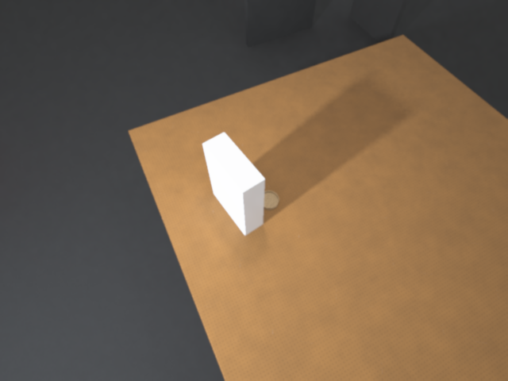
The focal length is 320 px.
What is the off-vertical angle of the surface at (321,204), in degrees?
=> 90
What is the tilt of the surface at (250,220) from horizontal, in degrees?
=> 90
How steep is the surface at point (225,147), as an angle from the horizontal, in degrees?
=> 0
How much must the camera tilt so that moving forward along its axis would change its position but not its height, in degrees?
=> 59
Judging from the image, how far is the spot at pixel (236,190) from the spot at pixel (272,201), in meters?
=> 0.239
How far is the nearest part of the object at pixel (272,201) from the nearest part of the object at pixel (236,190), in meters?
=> 0.029
